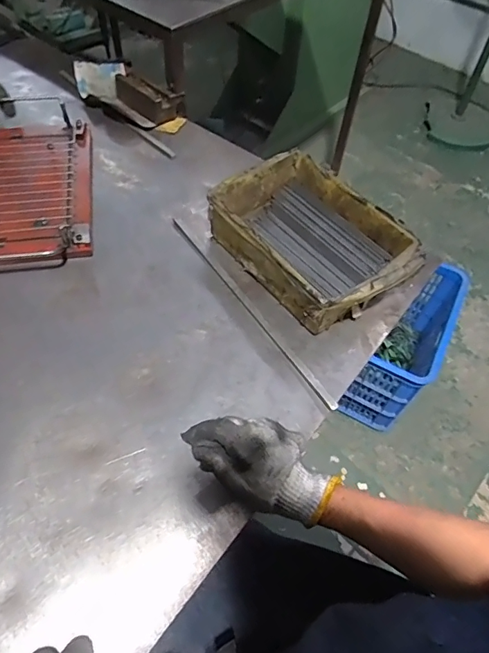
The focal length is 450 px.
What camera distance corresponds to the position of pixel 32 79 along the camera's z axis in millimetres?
848

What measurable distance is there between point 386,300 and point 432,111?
2.090 meters

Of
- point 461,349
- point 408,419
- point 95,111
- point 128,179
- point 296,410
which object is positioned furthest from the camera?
point 461,349

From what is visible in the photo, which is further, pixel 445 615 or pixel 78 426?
pixel 78 426

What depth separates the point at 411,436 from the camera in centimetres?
123.3

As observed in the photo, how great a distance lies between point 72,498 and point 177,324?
229 mm

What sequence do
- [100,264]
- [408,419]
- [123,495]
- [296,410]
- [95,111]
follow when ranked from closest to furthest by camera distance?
[123,495] → [296,410] → [100,264] → [95,111] → [408,419]

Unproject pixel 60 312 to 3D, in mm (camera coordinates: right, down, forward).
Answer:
(-231, -18, 565)

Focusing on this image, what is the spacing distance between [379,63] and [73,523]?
102.78 inches

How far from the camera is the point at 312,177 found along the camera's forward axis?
66.9 cm

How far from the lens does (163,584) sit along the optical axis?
41.5 cm

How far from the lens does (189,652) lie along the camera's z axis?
495 millimetres

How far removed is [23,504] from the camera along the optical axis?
0.441m

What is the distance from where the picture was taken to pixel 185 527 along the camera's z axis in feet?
1.458

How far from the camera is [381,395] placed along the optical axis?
114.0cm

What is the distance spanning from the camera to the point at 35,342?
1.751 feet

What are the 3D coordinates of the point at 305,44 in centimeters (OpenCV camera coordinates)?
(23.3, -108.0, 172.7)

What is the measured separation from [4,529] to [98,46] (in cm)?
257.3

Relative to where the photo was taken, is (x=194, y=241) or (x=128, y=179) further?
(x=128, y=179)

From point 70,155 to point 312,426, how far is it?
0.572 m

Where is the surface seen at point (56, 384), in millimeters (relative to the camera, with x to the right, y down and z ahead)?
(-212, 65, 507)

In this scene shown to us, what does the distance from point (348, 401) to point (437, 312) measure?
0.389 metres

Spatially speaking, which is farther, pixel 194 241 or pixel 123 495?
pixel 194 241
